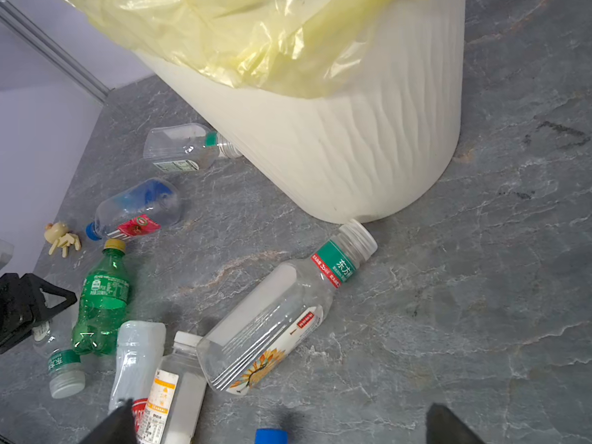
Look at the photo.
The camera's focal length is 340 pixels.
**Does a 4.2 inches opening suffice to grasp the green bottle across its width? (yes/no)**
yes

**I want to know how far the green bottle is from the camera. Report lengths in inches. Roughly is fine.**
19

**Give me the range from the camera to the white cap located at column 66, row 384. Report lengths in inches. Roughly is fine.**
18

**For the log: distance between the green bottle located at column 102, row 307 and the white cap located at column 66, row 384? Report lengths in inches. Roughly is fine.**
4

